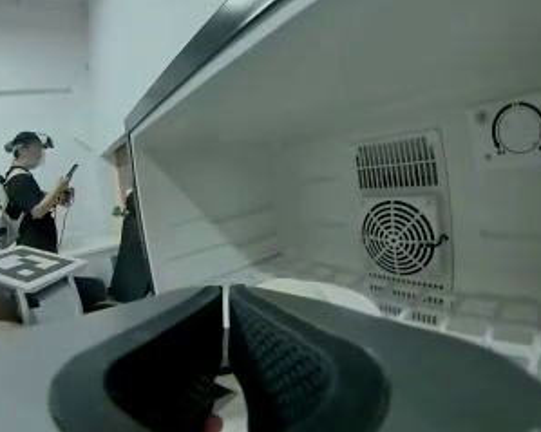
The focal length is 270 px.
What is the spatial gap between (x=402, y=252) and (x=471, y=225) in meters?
0.075

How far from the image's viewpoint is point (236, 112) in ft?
0.658

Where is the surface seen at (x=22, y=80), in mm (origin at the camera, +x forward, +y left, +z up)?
(1687, 2262, 1147)

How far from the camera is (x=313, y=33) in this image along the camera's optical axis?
8.9 cm

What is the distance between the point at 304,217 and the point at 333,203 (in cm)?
5.6

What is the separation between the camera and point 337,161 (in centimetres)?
32.1

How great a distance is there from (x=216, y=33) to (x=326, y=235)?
0.297 m

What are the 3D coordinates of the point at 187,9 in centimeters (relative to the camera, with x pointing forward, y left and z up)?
(63.1, 23.2, 59.8)

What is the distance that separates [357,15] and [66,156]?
281.5cm

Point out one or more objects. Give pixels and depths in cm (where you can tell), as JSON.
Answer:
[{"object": "person", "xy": [24, 192], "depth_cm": 120.2}, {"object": "dial", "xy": [522, 131]}, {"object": "fan grille", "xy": [400, 239], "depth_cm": 28.5}]

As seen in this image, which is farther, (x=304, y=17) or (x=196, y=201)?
(x=196, y=201)

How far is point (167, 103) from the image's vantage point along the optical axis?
0.562 ft

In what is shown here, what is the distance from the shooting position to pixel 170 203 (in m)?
0.303

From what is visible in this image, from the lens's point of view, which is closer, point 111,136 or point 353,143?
point 353,143

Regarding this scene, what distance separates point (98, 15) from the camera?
149.4 centimetres

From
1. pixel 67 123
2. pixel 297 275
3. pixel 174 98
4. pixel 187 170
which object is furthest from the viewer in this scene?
pixel 67 123

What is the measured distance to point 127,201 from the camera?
146.9 centimetres

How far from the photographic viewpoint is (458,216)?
0.238 metres
